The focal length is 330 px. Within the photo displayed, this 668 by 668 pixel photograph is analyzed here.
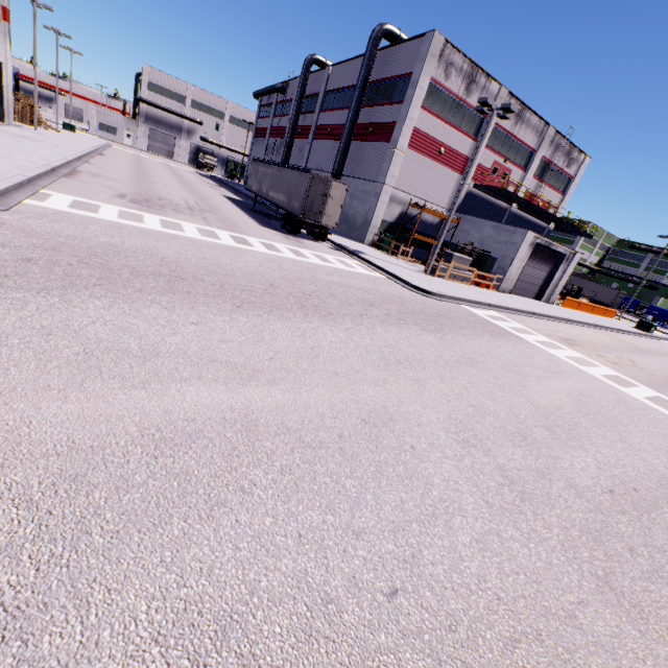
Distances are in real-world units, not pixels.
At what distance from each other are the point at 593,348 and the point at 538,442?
15.3m

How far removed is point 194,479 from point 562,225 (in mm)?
45163

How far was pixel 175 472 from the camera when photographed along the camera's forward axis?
3.29 metres

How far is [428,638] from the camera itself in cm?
264

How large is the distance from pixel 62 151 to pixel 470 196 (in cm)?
3218

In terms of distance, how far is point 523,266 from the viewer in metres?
26.7

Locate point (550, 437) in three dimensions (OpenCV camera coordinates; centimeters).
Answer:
(422, 202, 651)

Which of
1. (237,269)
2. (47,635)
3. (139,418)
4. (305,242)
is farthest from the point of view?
(305,242)

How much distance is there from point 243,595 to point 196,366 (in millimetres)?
3228

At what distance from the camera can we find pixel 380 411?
17.9ft

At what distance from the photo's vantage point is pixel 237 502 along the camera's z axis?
3.20m

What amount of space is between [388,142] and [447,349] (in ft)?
75.2

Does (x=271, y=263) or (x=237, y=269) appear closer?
(x=237, y=269)

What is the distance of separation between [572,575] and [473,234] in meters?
28.9

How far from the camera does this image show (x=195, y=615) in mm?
2322

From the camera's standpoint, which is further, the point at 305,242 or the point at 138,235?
the point at 305,242

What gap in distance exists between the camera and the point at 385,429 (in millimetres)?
5059

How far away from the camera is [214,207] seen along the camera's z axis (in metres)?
22.6

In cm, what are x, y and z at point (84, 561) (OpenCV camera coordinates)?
(-180, 164, 241)

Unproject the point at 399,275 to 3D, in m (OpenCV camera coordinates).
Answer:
(3.55, -3.21, 18.17)

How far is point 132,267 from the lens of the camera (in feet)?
25.9

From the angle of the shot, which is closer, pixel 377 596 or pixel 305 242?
pixel 377 596

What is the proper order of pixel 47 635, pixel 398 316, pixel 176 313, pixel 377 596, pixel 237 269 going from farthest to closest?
pixel 398 316 > pixel 237 269 > pixel 176 313 > pixel 377 596 > pixel 47 635
